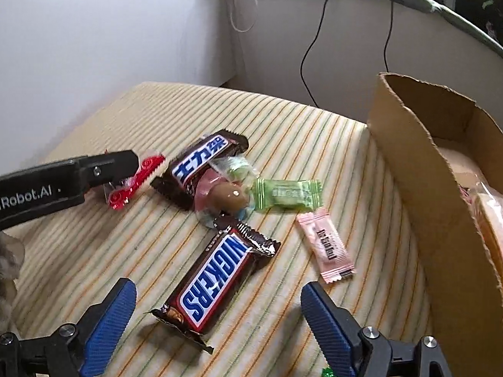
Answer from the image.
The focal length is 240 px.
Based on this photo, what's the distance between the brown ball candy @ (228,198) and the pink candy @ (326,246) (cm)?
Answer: 6.8 cm
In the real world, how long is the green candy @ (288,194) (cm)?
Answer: 4.8 cm
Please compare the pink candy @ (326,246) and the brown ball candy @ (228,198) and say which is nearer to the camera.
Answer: the pink candy
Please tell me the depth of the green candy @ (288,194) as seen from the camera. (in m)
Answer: 0.153 m
